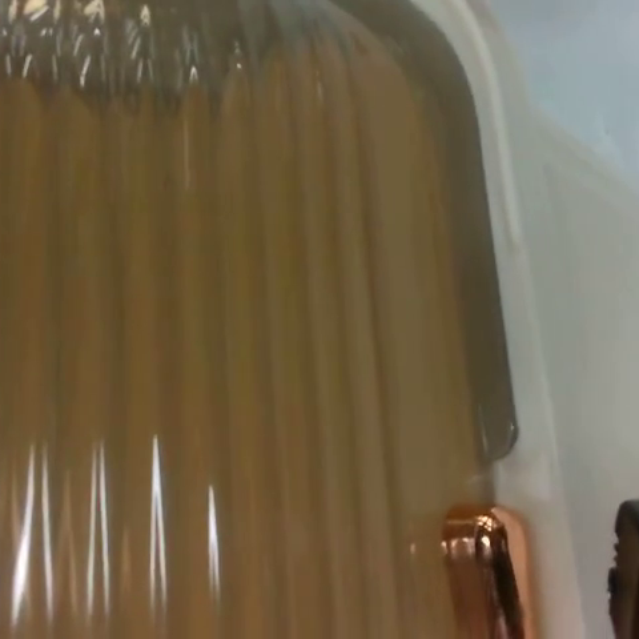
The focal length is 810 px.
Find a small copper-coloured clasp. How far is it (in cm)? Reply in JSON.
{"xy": [487, 561], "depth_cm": 16.2}
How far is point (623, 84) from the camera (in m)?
0.300
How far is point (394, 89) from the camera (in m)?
0.194
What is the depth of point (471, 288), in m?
0.177
